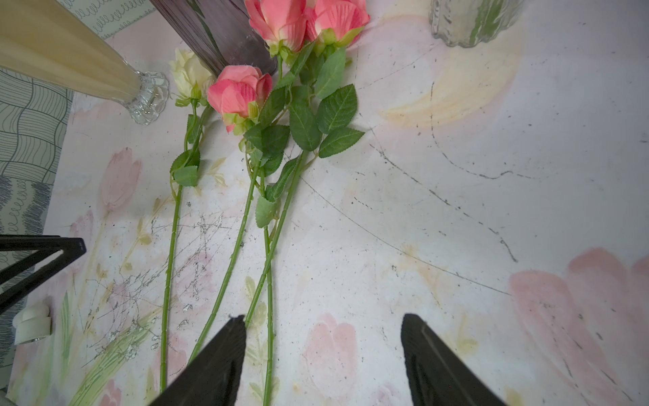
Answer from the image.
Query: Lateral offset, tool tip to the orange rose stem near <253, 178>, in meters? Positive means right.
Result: -0.081
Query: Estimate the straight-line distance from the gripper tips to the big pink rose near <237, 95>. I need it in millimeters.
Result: 246
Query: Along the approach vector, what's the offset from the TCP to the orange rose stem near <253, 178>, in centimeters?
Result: 18.3
